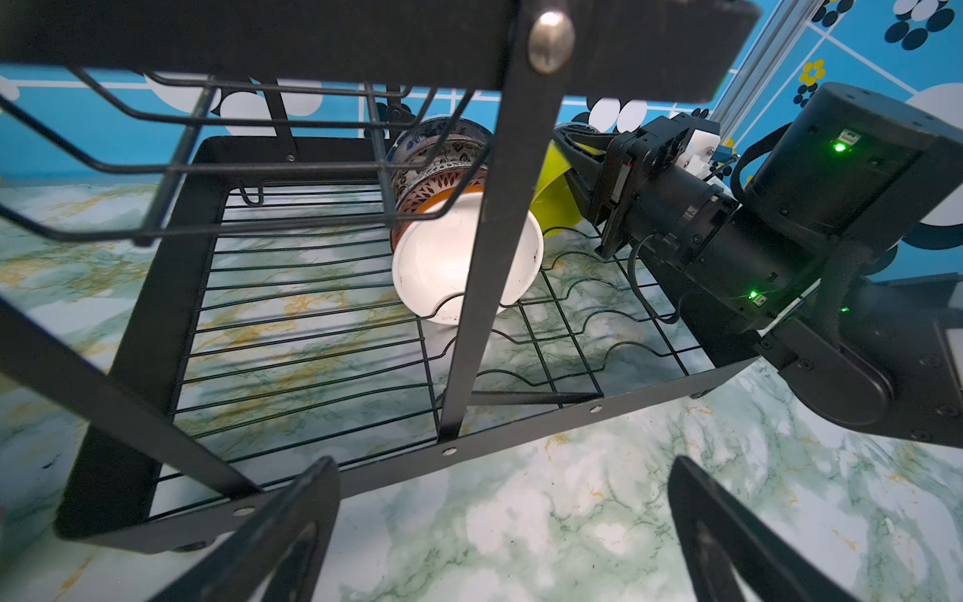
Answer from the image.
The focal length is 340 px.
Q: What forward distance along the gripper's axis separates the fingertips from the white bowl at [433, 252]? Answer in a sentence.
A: The white bowl lies ahead of the gripper tips, along the gripper axis, by 206mm.
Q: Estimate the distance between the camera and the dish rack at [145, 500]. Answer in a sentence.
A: In this image, the depth of the dish rack is roughly 178mm.
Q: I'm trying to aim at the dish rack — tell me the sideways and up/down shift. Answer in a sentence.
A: To face the dish rack head-on, the hand should translate 186mm to the left and 88mm down.
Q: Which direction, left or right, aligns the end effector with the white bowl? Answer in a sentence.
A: Measured against the claw, the white bowl lies left.
